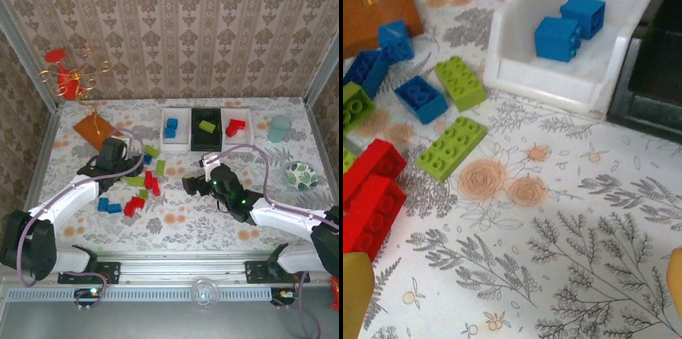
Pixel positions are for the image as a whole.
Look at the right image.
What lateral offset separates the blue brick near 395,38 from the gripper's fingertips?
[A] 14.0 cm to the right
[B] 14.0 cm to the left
B
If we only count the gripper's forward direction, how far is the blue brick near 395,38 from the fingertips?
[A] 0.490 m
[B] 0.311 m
B
